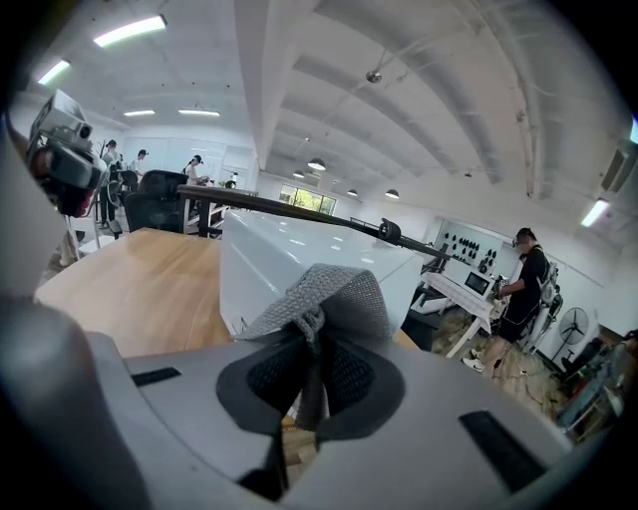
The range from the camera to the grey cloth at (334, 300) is 3.7 inches.
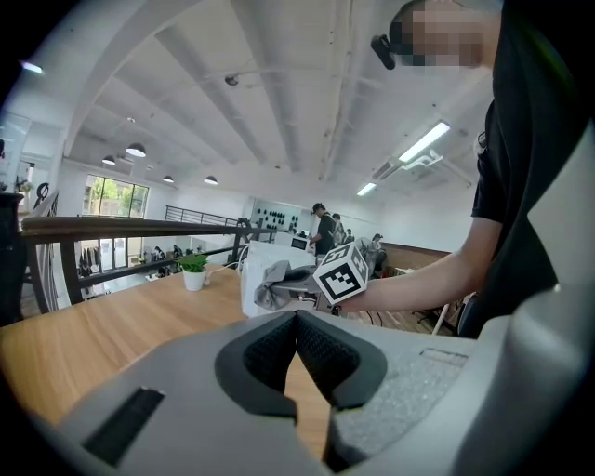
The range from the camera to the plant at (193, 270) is 21.4 inches.
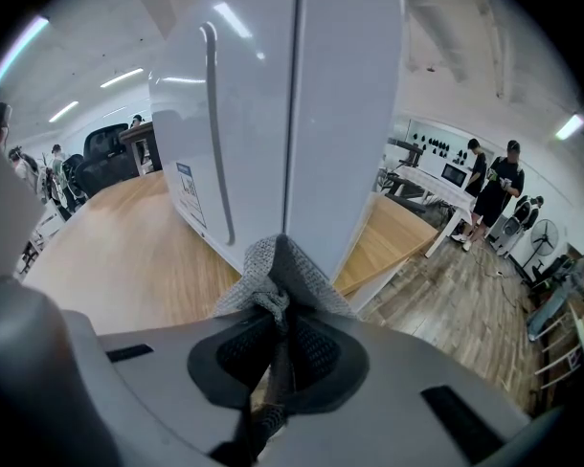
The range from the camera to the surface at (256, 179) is 3.5 inches.
